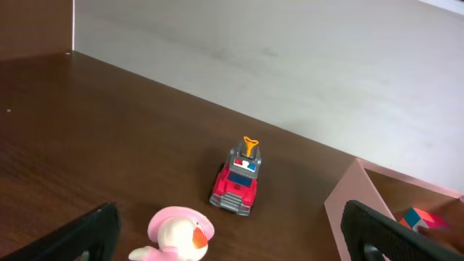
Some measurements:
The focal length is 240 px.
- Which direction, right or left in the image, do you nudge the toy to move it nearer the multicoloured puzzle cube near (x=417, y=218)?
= right
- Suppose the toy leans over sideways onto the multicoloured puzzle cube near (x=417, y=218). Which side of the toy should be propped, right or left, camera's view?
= right
